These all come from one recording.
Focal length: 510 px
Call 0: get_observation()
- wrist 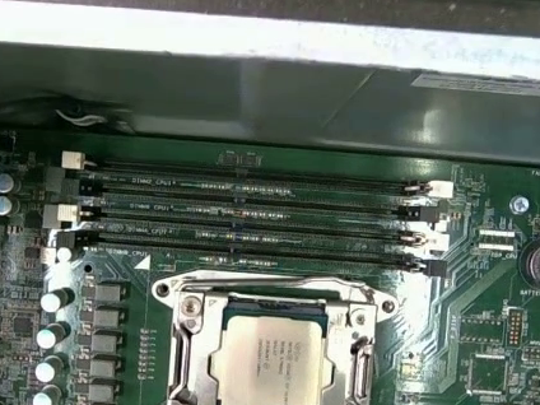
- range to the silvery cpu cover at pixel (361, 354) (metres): 0.206
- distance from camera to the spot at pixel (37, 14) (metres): 0.061
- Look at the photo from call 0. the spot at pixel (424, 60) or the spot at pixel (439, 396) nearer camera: spot at pixel (424, 60)
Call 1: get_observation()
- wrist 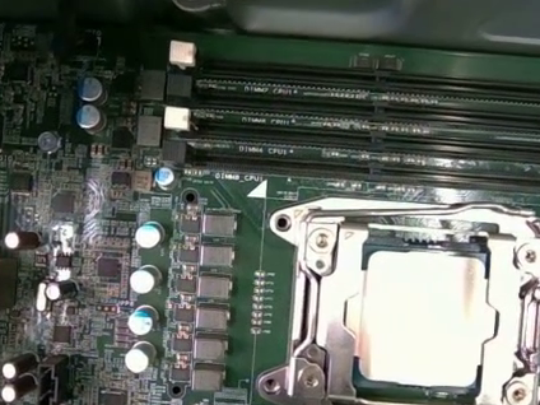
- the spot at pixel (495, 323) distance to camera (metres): 0.168
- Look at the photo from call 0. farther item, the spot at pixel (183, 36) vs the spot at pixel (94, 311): spot at pixel (94, 311)
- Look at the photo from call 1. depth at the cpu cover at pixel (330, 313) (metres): 0.166
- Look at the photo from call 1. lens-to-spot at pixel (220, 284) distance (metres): 0.164
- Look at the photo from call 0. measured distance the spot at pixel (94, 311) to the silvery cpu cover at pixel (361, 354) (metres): 0.110
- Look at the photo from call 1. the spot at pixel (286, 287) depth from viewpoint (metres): 0.171
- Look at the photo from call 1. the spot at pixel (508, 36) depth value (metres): 0.167
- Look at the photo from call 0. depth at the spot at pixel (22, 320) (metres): 0.204
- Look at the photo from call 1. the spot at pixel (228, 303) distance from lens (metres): 0.166
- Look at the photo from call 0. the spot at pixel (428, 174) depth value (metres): 0.214
